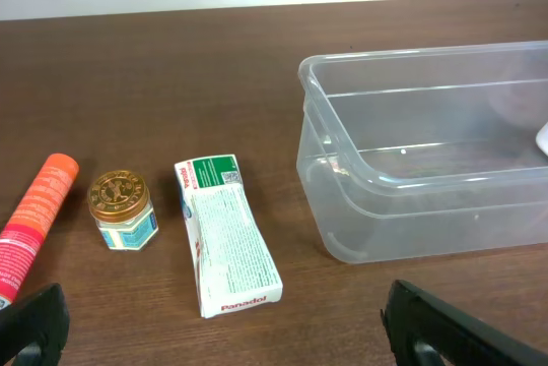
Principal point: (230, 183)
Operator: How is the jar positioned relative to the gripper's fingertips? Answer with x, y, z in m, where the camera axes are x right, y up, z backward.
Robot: (-0.070, 0.018, -0.120)
